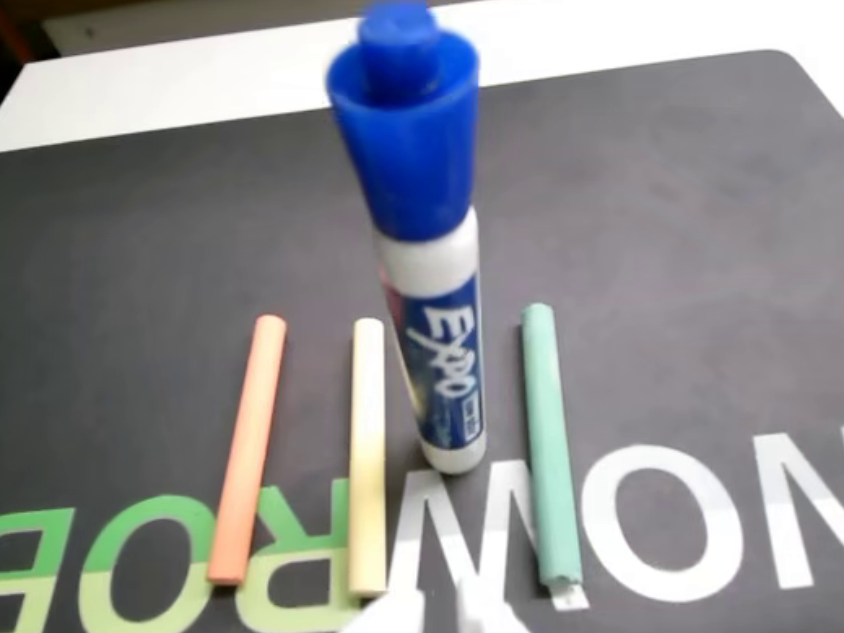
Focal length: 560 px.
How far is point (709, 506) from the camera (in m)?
0.145
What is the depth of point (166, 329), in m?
0.195
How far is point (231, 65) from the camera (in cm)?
28.4
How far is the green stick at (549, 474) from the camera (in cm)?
15.4
